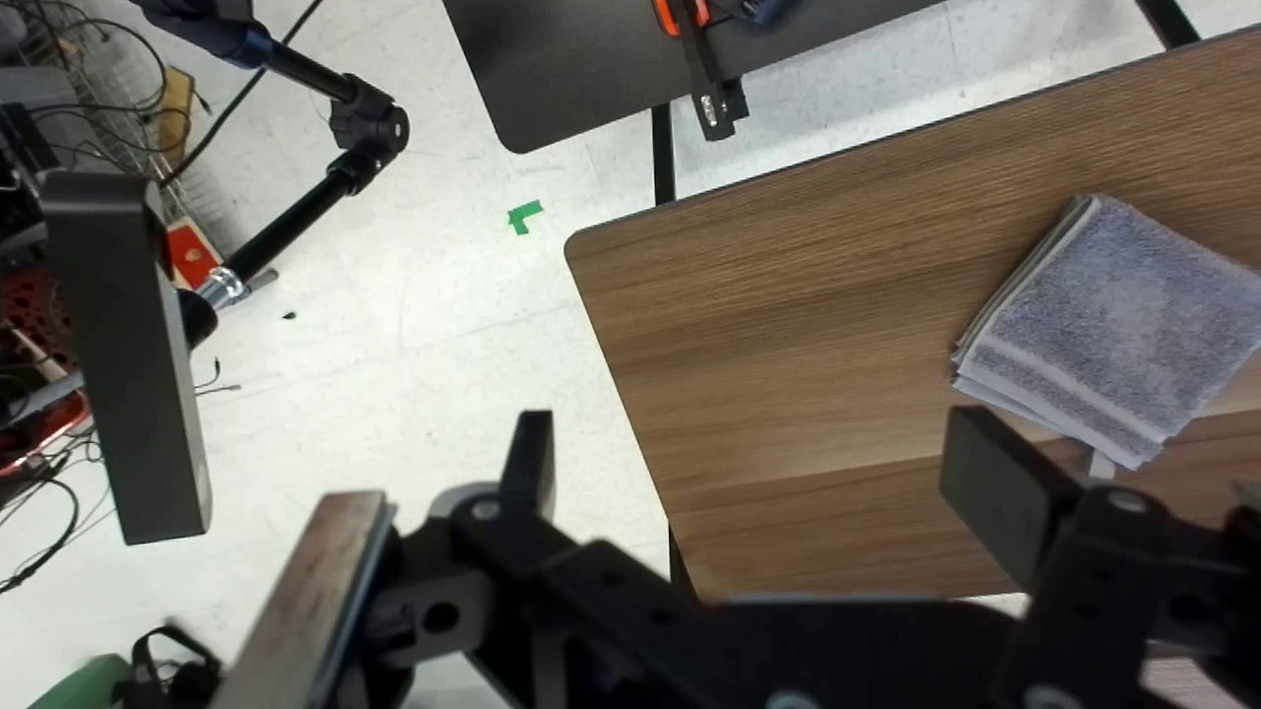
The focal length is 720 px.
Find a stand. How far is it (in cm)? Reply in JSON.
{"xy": [129, 365], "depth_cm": 30.3}
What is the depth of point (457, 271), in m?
1.597
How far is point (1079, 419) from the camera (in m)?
0.590
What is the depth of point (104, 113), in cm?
163.8
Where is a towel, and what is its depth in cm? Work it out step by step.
Position in the image: (1123, 325)
Edge pixels: (1061, 433), (1170, 228)
Span in pixels = √((1170 − 1061)² + (433 − 228)²) = 232 px
True span ≈ 17.9 cm
Distance from the camera = focal length × true span / span in pixels = 720 × 17.9 / 232 = 55.6 cm
